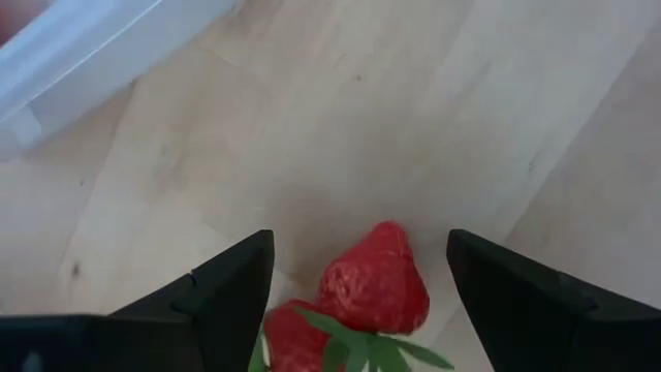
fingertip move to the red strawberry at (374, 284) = right 0.2 cm; down 0.4 cm; back 1.4 cm
